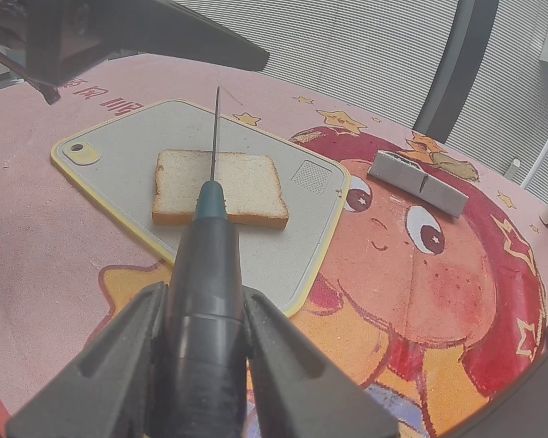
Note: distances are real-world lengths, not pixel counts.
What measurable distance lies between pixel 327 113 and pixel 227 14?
78.8 centimetres

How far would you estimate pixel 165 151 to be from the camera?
0.194 meters

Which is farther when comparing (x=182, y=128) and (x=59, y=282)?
(x=182, y=128)

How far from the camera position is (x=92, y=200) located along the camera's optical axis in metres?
0.158

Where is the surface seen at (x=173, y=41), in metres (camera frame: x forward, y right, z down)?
(0.085, -0.041, -0.077)

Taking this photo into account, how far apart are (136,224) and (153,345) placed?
111 millimetres

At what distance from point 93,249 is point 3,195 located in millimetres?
104

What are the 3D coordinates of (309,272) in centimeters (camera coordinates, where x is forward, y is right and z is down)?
(17.1, 2.4, 3.5)

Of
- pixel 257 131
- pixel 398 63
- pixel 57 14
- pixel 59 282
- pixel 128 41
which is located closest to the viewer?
pixel 57 14

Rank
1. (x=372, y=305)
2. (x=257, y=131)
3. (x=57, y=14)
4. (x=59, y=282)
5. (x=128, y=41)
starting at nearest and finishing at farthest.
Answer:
(x=57, y=14), (x=128, y=41), (x=59, y=282), (x=372, y=305), (x=257, y=131)

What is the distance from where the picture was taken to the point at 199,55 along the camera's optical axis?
0.093 m

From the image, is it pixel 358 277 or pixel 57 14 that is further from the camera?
pixel 358 277

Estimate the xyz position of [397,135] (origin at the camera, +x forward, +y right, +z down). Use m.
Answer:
(0.405, 0.215, -0.129)

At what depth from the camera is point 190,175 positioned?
184 mm

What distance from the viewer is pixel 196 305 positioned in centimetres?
6.9

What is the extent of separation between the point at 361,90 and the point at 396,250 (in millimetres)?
792

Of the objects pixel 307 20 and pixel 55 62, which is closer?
pixel 55 62

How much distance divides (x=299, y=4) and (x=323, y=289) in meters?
0.934

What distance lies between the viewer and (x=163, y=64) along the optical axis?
1.381ft

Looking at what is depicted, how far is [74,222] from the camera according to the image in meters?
0.140

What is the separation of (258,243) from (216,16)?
3.523 feet

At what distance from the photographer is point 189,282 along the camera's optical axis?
0.072 m

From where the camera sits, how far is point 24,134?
17.6 centimetres
